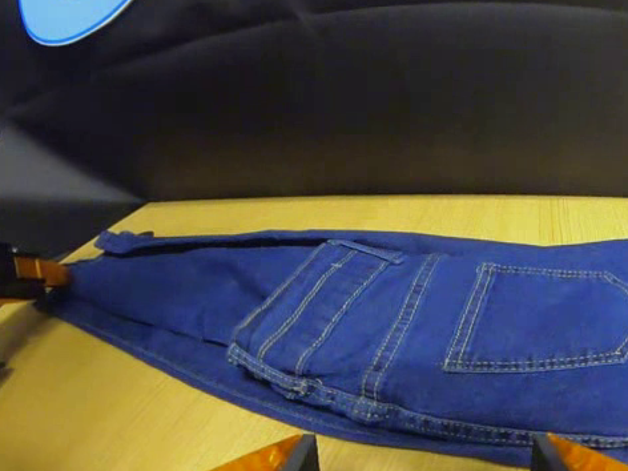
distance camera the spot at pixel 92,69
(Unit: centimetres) I'd say 50.3 centimetres.
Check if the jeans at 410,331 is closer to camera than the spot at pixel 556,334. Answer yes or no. no
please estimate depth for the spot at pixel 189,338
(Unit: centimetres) Approximately 32.5 centimetres.
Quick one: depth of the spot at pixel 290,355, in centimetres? Around 25.5 centimetres.
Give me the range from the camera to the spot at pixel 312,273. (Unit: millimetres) It's roughly 316 millimetres from the lens.
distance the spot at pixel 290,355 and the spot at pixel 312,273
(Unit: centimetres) Approximately 8.2 centimetres.
